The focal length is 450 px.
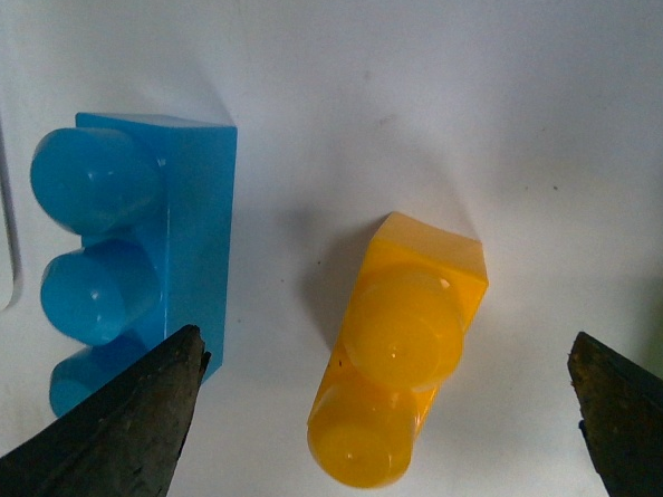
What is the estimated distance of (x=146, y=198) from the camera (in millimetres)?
125

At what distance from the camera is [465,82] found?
13.3cm

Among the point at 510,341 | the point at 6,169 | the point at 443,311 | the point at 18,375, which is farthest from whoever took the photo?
the point at 18,375

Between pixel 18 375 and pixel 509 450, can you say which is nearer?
pixel 509 450

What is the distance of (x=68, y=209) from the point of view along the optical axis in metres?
0.115

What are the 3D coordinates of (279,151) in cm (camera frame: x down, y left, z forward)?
(-3.4, 1.8, 15.7)

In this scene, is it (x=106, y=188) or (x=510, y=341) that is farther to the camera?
(x=510, y=341)

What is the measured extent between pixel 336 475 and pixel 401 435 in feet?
0.065

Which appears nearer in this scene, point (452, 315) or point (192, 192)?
point (452, 315)

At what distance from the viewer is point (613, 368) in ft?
0.276

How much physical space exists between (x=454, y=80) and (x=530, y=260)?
0.198 feet

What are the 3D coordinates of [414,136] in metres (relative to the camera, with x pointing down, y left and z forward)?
(-0.035, -0.026, 0.141)

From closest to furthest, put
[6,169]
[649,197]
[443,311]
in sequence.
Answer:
[443,311] → [649,197] → [6,169]

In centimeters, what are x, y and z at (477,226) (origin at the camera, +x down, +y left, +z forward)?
(-0.7, -4.7, 14.2)

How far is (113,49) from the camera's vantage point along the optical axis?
16.5 cm

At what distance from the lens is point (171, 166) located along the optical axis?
128 millimetres

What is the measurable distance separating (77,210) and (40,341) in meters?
0.148

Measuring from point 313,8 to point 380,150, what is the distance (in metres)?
0.049

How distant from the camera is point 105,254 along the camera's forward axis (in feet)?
0.416

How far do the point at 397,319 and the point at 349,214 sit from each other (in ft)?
0.202

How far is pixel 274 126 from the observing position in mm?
155

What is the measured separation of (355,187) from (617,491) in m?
0.107

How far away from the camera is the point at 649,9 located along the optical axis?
0.381 feet
